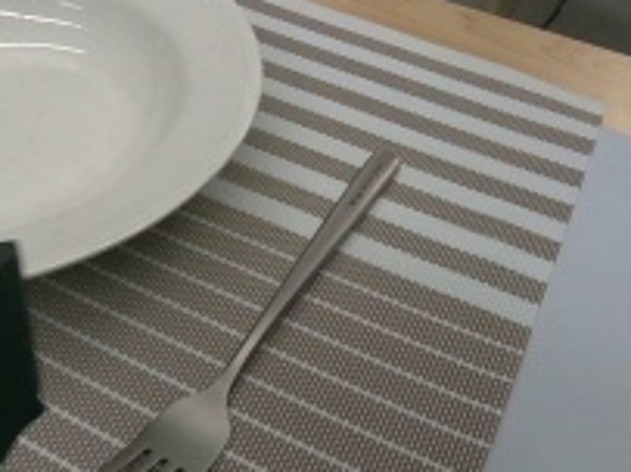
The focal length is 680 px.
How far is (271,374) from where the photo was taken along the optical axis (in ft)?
0.720

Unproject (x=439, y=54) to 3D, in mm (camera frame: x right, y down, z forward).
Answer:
(62, -91, 347)

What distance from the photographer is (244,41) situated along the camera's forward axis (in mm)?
278

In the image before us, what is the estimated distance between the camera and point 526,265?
0.258 m

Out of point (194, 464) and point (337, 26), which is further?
point (337, 26)

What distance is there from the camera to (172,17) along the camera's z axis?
0.970 ft

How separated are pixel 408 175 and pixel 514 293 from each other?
0.227 ft

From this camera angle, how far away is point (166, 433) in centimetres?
20.2

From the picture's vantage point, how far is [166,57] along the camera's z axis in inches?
11.35

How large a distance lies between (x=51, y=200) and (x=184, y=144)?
0.055 meters

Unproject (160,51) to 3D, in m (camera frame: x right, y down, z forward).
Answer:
(-0.066, -0.078, 0.292)

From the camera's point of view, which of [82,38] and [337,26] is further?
[337,26]

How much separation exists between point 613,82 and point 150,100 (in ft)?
0.804

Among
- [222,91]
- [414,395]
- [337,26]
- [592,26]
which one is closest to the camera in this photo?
[414,395]

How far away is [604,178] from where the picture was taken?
293 millimetres

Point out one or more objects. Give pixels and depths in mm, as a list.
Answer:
- fork (188, 436): 202 mm

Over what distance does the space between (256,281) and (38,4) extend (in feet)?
0.570

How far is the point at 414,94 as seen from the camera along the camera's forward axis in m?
0.323
